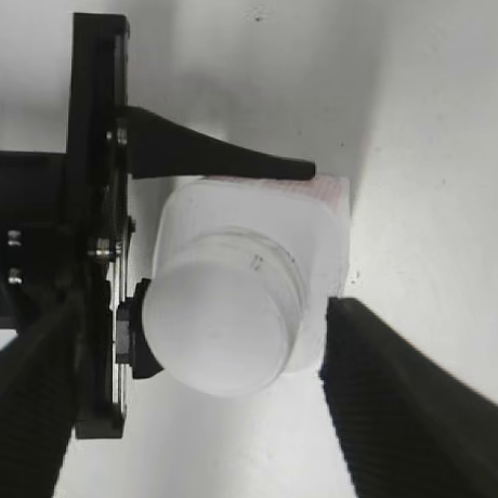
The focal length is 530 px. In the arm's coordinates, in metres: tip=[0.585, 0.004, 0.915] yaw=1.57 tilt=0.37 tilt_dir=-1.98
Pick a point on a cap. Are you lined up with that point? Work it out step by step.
Cap: pixel (218, 328)
Where the gripper would land: (219, 316)
Gap right in the picture ≈ 0.000 m
Gap up in the picture ≈ -0.003 m
Picture right, in the arm's axes = (cos(yaw), sin(yaw)) = (cos(1.57), sin(1.57)) = (0.001, 1.000)
Picture up, in the arm's axes = (-sin(yaw), cos(yaw)) = (-1.000, 0.001)
Move = gap right * picture right + gap up * picture up = 0.000 * (0.001, 1.000) + (-0.003) * (-1.000, 0.001) = (0.003, 0.000) m
Goal = tip + move = (0.585, 0.004) + (0.003, 0.000) = (0.588, 0.004) m
Length of the move = sqrt(0.003^2 + 0.000^2) = 0.003 m
Lined up (within 0.02 m)? 0.003 < 0.02, so yes
